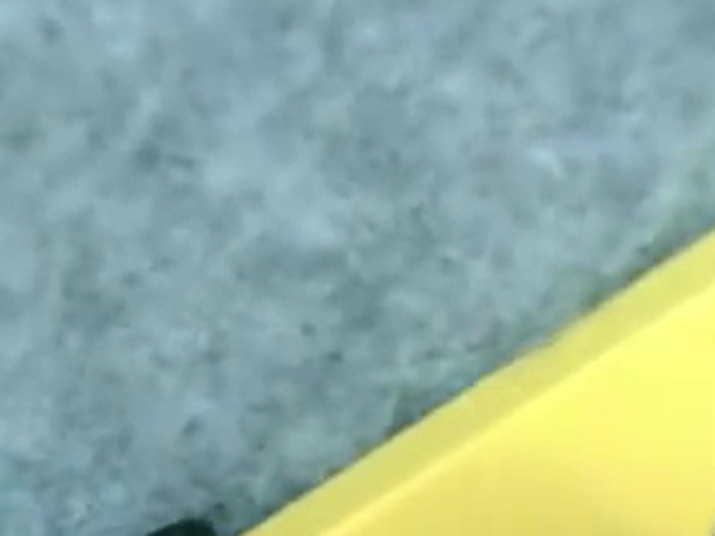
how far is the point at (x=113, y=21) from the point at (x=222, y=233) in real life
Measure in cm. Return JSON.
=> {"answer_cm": 2.0}
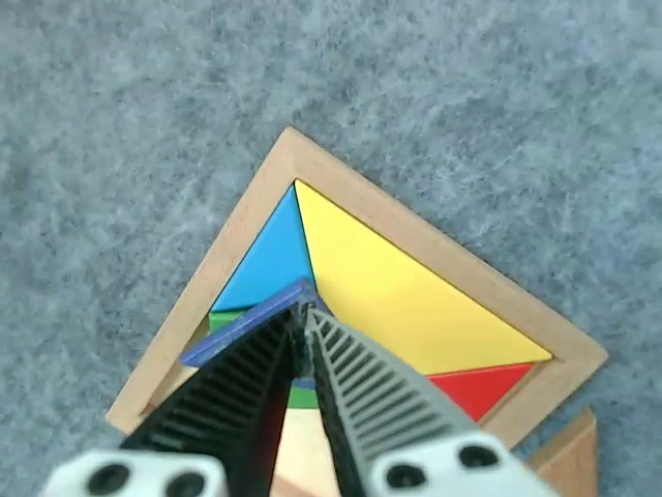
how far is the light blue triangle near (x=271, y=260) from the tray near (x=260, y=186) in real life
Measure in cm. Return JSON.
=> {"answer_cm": 2.2}
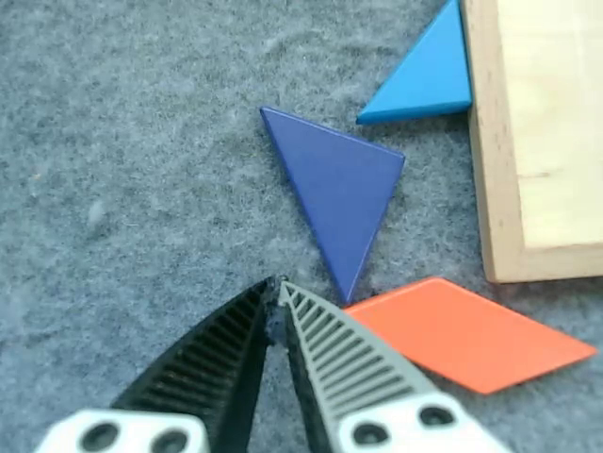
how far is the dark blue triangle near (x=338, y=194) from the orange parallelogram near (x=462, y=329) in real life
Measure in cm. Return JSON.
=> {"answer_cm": 5.2}
